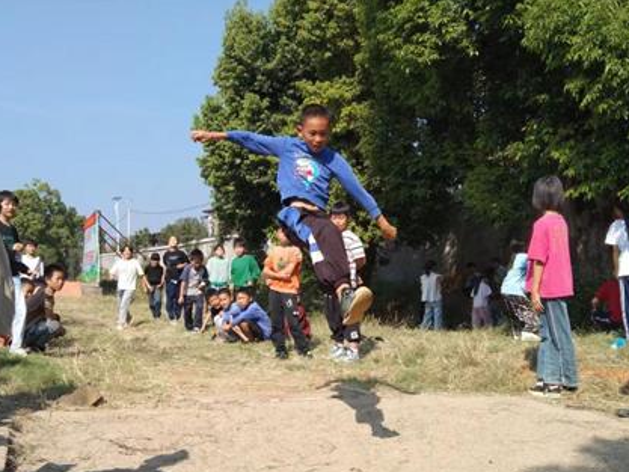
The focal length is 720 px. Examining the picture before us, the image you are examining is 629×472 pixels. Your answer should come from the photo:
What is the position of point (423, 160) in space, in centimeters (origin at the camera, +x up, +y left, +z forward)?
(153, -221, 1489)

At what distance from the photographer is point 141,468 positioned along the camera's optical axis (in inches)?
163

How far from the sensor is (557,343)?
624 centimetres

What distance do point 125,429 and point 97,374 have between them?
2222mm

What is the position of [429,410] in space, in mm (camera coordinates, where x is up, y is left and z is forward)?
(-1266, -829, 5218)

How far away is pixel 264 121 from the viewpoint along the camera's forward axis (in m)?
19.8

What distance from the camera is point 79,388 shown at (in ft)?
20.0

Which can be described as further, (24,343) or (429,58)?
(429,58)

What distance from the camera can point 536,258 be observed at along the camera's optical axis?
21.1 feet

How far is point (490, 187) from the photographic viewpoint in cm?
1243

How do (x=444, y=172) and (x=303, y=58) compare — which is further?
(x=303, y=58)

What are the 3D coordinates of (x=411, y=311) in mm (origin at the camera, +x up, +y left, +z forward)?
(-1959, -2502, 18796)

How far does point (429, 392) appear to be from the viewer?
6.21m

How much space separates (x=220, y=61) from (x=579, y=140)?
13102 millimetres

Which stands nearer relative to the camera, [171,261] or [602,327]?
[602,327]

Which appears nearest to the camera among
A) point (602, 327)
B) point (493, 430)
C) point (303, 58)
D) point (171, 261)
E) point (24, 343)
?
point (493, 430)

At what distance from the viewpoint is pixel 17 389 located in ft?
19.8

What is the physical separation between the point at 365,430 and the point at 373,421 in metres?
0.18

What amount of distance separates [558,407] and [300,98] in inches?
602

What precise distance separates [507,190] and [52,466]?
9.54 metres

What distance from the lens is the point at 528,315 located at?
9758 millimetres

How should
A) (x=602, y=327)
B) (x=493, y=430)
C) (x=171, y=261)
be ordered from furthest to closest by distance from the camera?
(x=171, y=261) > (x=602, y=327) > (x=493, y=430)

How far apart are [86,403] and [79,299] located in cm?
1895
